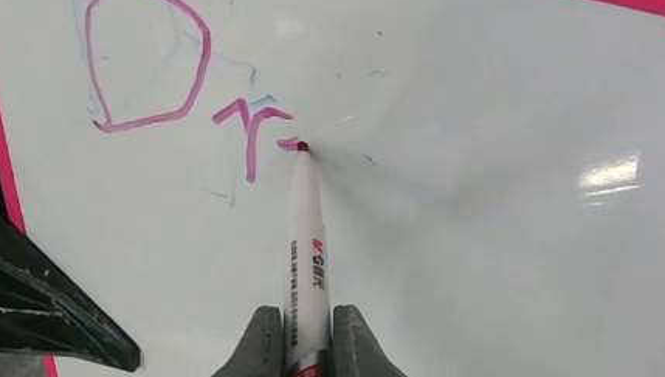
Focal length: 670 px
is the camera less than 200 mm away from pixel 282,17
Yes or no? yes
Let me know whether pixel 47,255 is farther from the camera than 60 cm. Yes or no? no
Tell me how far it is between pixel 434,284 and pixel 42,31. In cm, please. 14.0
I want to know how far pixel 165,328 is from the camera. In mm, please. 255
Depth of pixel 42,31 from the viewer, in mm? 203
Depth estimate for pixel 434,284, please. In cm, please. 20.0
